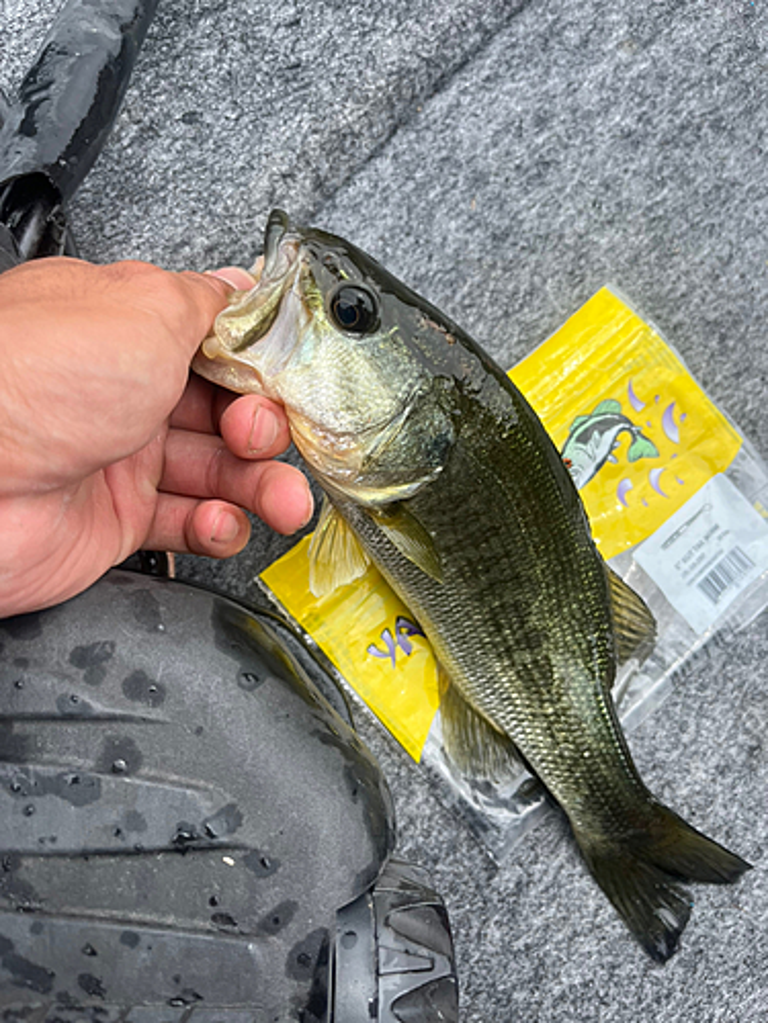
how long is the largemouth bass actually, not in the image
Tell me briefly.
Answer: Looks like 0.230m.
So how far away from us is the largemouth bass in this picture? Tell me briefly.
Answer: Around 0.313m.
